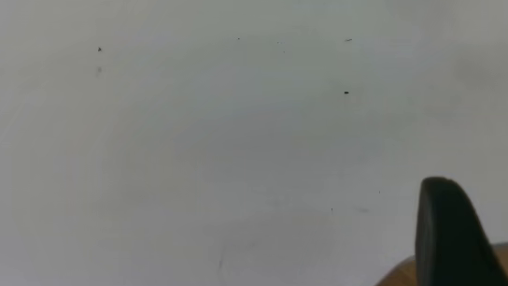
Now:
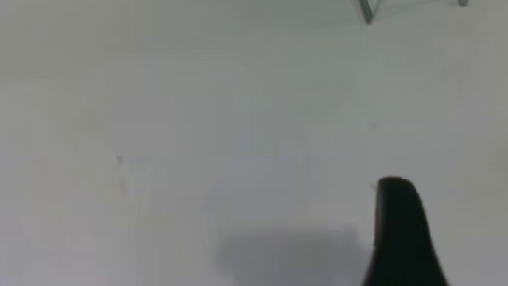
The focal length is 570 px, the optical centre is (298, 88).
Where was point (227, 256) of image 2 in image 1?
[195, 141]
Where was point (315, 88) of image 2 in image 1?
[295, 5]
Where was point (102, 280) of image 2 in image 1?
[68, 154]
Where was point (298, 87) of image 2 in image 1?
[279, 3]
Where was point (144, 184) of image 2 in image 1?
[122, 73]
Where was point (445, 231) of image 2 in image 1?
[411, 132]
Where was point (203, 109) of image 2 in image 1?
[187, 15]
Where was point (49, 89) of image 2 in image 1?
out of view
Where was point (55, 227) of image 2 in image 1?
[30, 104]
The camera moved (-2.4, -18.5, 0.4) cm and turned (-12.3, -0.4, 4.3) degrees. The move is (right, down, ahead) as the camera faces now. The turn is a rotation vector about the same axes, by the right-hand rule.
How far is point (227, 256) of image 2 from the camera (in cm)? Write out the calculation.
In image 1: (195, 141)
Lens distortion: small
With the camera's turn undone = (195, 141) rotated by (12.3, 0.4, -4.3) degrees = (199, 26)
Parallax in y = 26 - 256 = -230 px
Pixels from centre = 26 - 88 = -62 px
Depth = (focal length * move down - pixels from centre * move ahead) / parallax = (570 * (-18.5) - (-62) * 0.4) / (-230) = (-10545 - (-24.8)) / (-230) = -10520.2 / (-230) = 45.7 cm
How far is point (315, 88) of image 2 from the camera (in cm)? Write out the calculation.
In image 1: (295, 5)
Lens distortion: small
With the camera's turn undone = (295, 5) rotated by (12.3, 0.4, -4.3) degrees = (288, -126)
Parallax in y = -126 - 88 = -214 px
Pixels from centre = -126 - 88 = -214 px
Depth = (focal length * move down - pixels from centre * move ahead) / parallax = (570 * (-18.5) - (-214) * 0.4) / (-214) = (-10545 - (-85.6)) / (-214) = -10459.4 / (-214) = 48.9 cm
